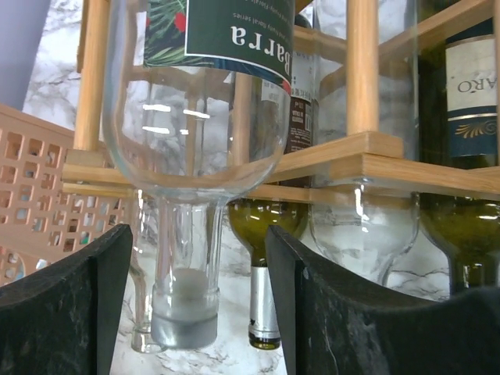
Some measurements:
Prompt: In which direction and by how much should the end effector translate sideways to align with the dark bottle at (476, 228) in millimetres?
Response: right by 184mm

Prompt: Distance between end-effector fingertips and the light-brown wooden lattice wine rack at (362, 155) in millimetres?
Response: 73mm

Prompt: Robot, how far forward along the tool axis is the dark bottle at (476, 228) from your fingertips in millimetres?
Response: 44mm

